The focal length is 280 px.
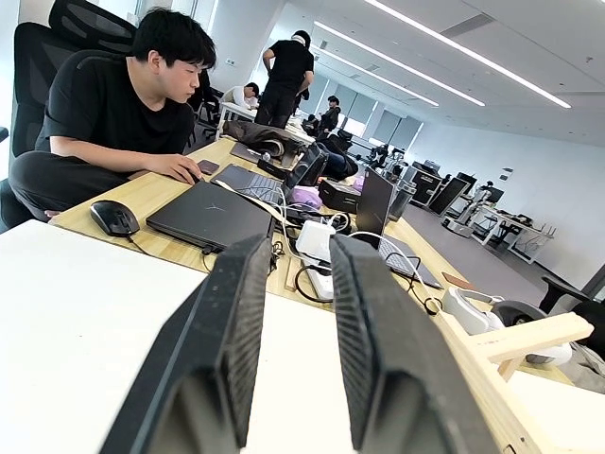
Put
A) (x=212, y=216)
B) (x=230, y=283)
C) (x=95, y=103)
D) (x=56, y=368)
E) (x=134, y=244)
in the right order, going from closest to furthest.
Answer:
(x=230, y=283) → (x=56, y=368) → (x=134, y=244) → (x=212, y=216) → (x=95, y=103)

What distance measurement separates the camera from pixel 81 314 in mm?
347

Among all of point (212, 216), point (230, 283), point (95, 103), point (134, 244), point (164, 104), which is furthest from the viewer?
point (164, 104)

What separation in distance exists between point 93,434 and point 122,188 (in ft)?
1.879

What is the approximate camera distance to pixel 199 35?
0.884 metres

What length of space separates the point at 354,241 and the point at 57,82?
1087 millimetres

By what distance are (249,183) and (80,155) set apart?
516 mm

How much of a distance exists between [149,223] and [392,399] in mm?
599

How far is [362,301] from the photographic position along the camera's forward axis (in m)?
0.063

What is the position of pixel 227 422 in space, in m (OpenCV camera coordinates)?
(-0.015, 0.040, 0.060)

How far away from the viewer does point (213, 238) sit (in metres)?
0.595

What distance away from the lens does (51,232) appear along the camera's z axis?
446 millimetres

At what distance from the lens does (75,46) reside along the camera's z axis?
109.2 cm

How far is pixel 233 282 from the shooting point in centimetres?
6.8

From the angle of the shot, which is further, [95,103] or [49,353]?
[95,103]

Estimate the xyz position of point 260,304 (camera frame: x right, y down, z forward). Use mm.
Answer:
(-12, 20, 84)

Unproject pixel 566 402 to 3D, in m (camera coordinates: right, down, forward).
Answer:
(0.559, 0.353, 0.596)

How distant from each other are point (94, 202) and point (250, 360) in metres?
0.590

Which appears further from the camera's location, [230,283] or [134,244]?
[134,244]

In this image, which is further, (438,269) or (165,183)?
(438,269)

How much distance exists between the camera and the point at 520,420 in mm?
213

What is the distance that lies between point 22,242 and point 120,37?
120.3 centimetres

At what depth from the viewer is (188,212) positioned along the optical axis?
2.145ft
